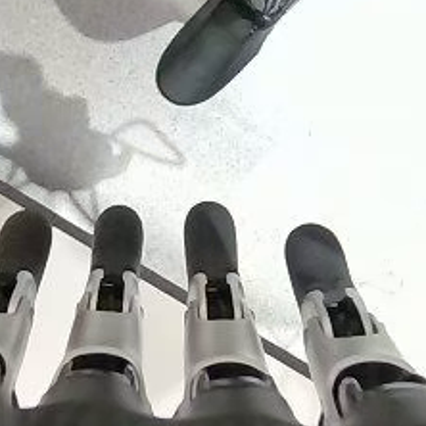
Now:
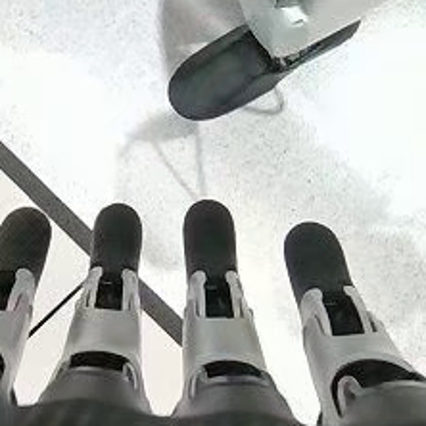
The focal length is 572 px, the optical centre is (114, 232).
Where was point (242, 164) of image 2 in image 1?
[238, 132]
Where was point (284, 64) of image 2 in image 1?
[268, 18]
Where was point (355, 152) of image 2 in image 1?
[348, 93]
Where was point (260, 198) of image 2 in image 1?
[263, 162]
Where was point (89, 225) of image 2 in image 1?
[86, 229]
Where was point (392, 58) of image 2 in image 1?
out of view
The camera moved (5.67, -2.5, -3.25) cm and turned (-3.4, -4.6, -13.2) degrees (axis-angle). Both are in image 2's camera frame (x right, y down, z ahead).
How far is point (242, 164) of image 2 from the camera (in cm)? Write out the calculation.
Match in image 1: (238, 132)
Lens distortion: small
With the camera's turn undone = (238, 132) rotated by (3.4, 4.6, 13.2) degrees = (313, 132)
Disparity in x = 313 − 242 = 71 px
Pixels from centre = 313 − 114 = 199 px
Depth = (focal length × move right − pixels from centre × move ahead) / disparity = (572 × 5.67 − 199 × (-3.25)) / 71 = (3243.24 − (-646.75)) / 71 = 3889.99 / 71 = 54.8 cm
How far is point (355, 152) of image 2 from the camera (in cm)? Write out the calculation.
Match in image 1: (348, 93)
Lens distortion: small
With the camera's turn undone = (348, 93) rotated by (3.4, 4.6, 13.2) degrees = (438, 117)
Disparity in x = 438 − 355 = 83 px
Pixels from centre = 438 − 114 = 324 px
Depth = (focal length × move right − pixels from centre × move ahead) / disparity = (572 × 5.67 − 324 × (-3.25)) / 83 = (3243.24 − (-1053)) / 83 = 4296.24 / 83 = 51.8 cm
